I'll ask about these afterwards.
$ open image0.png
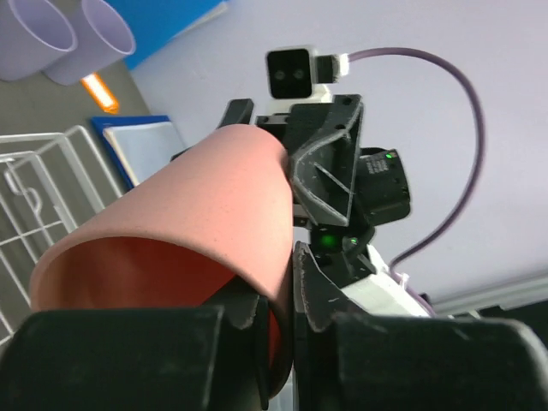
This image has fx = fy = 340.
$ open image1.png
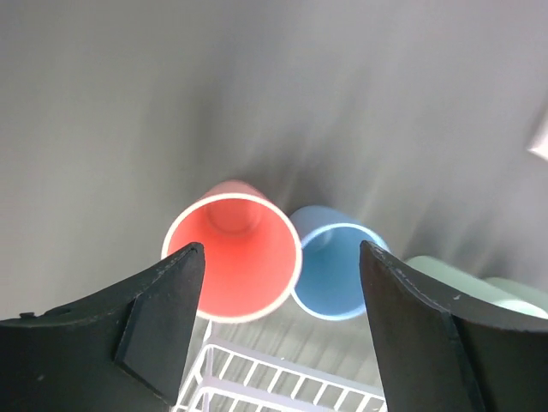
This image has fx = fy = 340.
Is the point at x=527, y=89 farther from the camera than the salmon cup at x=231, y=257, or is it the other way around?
point at x=527, y=89

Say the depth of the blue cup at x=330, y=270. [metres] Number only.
0.307

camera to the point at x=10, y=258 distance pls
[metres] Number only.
0.319

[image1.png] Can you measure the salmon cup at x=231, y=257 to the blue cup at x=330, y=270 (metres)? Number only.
0.091

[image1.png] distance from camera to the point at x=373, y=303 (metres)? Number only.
0.123

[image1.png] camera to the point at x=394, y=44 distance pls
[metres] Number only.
0.317

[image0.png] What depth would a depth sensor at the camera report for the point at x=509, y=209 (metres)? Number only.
0.657

